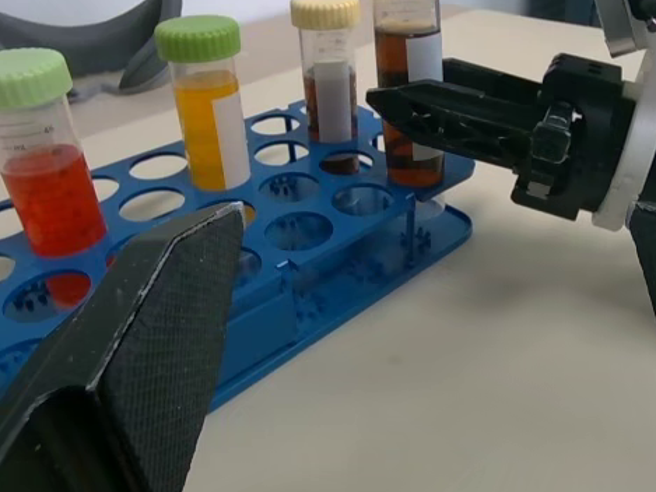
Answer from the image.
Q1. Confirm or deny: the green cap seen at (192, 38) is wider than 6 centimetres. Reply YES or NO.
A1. NO

